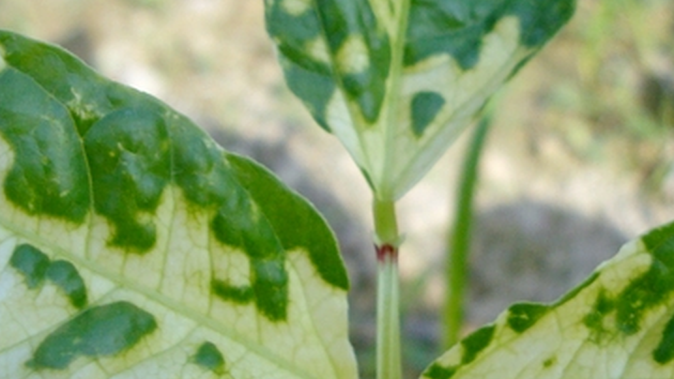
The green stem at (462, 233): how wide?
about 0.3 centimeters
